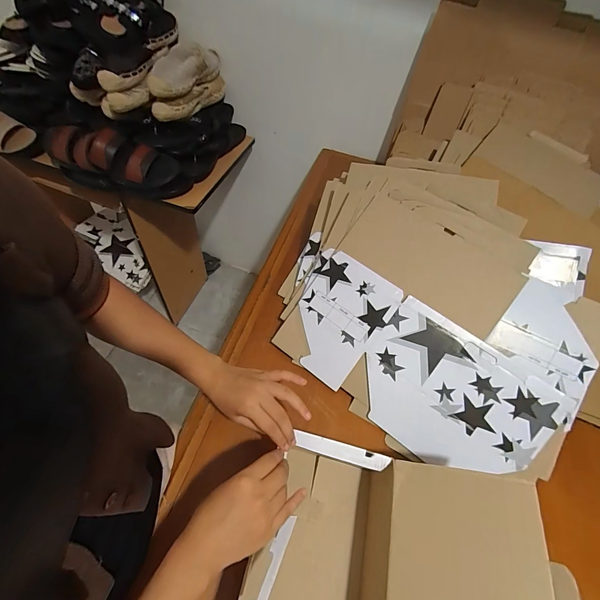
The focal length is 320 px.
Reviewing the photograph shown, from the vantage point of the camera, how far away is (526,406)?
0.47 m

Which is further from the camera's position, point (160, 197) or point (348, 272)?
point (160, 197)

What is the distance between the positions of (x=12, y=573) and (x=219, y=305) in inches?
50.77

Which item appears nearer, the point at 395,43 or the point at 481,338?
the point at 481,338

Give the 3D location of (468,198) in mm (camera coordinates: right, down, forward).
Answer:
(293, -177, 561)

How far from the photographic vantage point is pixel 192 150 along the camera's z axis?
0.84m

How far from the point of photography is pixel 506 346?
1.604 feet

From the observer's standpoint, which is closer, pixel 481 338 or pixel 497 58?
pixel 481 338

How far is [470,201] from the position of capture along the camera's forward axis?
559 mm

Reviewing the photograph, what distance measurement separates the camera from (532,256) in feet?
1.72

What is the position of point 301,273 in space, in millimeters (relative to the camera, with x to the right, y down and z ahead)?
(3, -52, 639)

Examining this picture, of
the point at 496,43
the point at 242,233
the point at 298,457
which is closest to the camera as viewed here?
the point at 298,457

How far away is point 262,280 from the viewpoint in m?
0.68

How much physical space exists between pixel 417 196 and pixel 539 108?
444 millimetres

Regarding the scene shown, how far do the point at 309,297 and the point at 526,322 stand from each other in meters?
0.34

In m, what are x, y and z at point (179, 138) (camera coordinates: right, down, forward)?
(-0.306, -0.411, 0.819)

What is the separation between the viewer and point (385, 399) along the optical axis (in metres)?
0.52

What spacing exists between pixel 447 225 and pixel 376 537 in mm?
477

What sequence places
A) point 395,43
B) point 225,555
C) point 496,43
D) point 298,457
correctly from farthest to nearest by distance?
point 395,43
point 496,43
point 298,457
point 225,555

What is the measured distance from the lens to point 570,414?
46.3 cm

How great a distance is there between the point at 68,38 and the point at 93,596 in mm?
1021

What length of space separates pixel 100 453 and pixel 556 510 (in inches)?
24.92

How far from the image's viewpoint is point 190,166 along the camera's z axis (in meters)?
0.83
